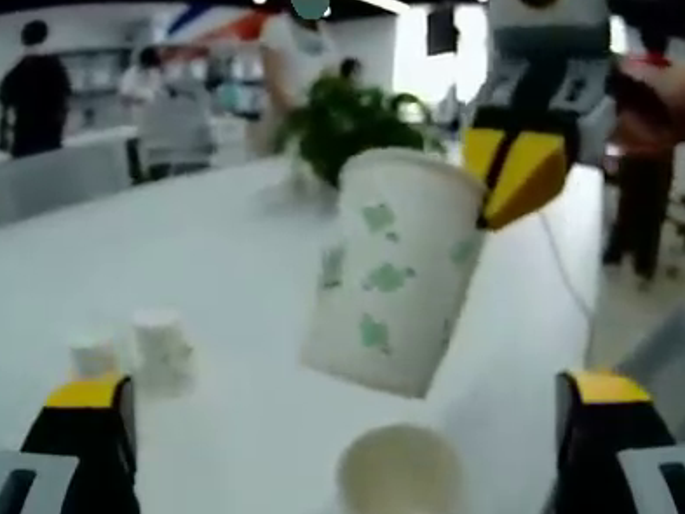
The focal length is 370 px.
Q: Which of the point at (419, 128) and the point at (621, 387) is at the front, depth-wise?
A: point at (621, 387)
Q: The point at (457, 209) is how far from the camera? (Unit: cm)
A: 13.2
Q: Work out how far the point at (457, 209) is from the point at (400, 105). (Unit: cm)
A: 73.0
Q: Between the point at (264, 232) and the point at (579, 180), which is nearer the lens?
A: point at (264, 232)
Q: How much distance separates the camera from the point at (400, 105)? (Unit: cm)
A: 78.1
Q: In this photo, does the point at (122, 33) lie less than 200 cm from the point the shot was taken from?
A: Nope
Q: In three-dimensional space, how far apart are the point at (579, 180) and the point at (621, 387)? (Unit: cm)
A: 156.4
